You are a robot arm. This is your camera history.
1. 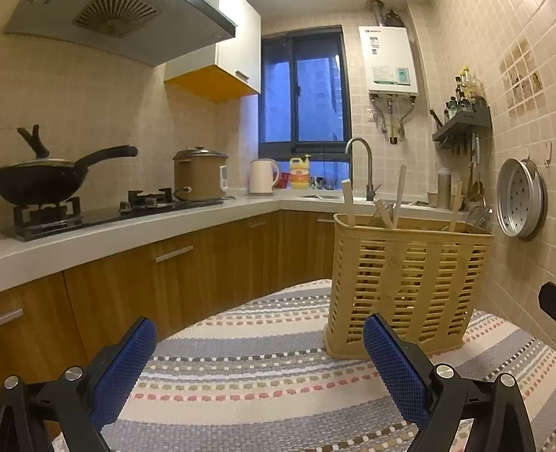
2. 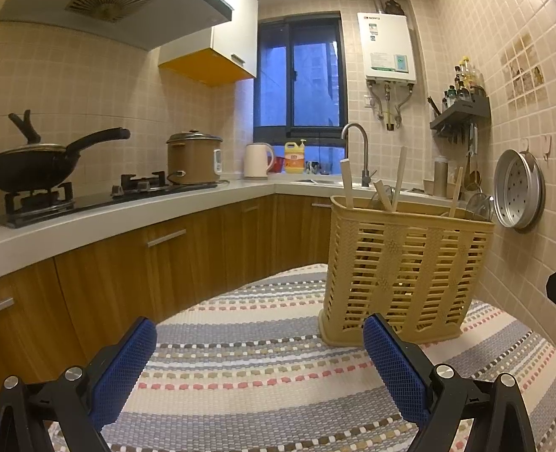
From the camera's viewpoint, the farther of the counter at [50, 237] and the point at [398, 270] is the counter at [50, 237].
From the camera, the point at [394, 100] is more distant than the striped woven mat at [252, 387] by 124.6 centimeters.
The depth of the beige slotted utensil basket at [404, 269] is 22.4 centimeters.
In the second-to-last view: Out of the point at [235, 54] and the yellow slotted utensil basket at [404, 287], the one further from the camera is the point at [235, 54].
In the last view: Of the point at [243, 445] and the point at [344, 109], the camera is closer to the point at [243, 445].
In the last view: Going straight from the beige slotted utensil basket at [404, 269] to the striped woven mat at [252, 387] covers 17.6 centimeters.
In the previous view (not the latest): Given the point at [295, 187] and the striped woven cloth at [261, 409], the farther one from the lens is the point at [295, 187].
